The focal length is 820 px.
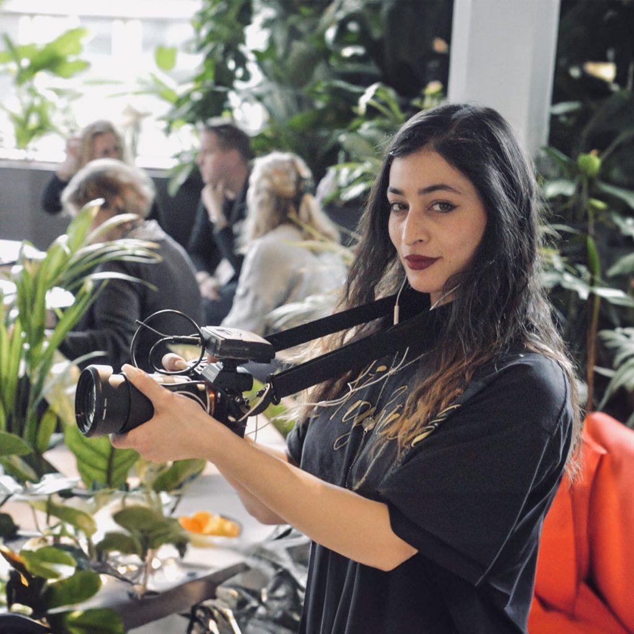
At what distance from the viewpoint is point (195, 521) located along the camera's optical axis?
5.86 feet

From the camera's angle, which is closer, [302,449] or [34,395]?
[302,449]

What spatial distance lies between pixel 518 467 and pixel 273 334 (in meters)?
0.33

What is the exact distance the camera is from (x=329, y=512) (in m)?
0.88

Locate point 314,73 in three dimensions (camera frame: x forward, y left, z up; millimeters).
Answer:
(4590, 12, 1365)

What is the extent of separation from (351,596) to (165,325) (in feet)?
4.87

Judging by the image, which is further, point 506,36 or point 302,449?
point 506,36

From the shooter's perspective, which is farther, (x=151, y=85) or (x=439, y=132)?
(x=151, y=85)

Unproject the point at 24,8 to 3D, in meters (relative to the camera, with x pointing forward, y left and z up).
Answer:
(4.83, 1.72, 1.82)

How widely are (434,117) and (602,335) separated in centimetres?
215

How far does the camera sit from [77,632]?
1361mm

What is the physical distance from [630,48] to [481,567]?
3657 mm

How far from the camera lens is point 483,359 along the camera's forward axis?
0.95m

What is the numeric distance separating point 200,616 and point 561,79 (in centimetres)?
321

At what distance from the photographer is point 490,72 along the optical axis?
2.51 metres

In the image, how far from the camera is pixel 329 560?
1068 millimetres

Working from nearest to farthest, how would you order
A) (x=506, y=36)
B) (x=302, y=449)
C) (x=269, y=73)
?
(x=302, y=449)
(x=506, y=36)
(x=269, y=73)

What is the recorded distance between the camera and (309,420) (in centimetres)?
117

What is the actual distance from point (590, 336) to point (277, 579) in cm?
165

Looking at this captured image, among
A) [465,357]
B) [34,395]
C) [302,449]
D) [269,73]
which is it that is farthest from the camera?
[269,73]

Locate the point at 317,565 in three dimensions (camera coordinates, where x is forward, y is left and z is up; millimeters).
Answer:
(1103, -1, -335)

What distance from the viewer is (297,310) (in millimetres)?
2703

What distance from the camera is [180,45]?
5.15 m
